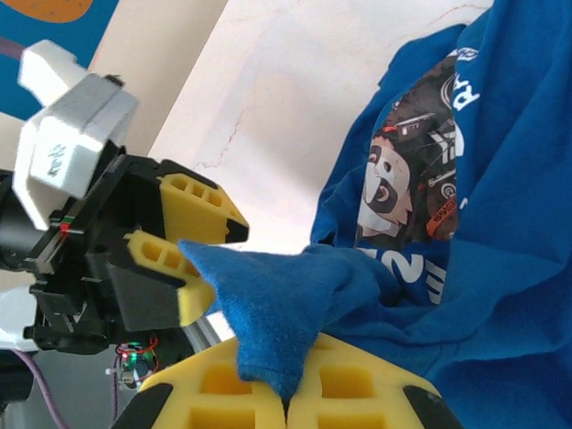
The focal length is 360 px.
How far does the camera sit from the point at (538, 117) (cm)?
About 19.9 cm
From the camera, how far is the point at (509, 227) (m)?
About 0.193 m
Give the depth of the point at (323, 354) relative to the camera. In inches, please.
About 2.9 in
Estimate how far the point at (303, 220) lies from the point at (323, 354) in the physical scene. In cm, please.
About 29.9 cm
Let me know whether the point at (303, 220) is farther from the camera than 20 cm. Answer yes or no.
Yes
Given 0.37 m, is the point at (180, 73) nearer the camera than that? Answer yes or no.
No
